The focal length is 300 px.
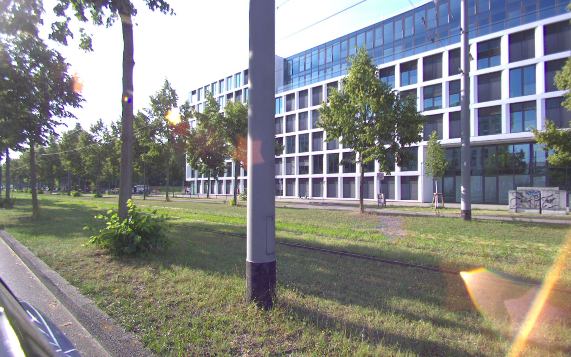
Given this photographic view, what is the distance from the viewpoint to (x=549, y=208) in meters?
17.6

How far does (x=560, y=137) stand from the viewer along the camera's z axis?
53.0 ft

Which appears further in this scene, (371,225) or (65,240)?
(371,225)

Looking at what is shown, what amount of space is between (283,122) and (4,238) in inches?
1708

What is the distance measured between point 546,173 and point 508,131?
5346 millimetres

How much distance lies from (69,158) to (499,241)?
177 ft

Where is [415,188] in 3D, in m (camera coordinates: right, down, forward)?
(16.03, 1.31, 35.26)

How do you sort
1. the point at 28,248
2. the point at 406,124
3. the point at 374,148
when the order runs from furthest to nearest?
the point at 374,148 > the point at 406,124 > the point at 28,248

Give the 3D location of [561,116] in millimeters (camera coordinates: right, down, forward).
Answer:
(25513, -5395, 26945)

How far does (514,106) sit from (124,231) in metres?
35.3

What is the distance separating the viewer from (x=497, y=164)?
31.6 metres

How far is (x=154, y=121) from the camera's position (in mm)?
28442

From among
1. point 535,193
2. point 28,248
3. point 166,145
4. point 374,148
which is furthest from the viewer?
point 166,145

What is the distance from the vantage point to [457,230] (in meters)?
9.95

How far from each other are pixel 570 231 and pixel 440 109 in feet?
91.1

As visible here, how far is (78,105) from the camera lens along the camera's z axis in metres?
13.0

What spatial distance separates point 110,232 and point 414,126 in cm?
1177

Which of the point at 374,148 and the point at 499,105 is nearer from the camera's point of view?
the point at 374,148

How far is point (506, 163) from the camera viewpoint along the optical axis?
1232 inches

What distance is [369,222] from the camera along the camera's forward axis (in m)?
12.4

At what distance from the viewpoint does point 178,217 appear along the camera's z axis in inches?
578

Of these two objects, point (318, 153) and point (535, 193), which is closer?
point (535, 193)

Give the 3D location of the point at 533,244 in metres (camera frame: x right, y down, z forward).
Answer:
(6.00, 1.54, 7.05)
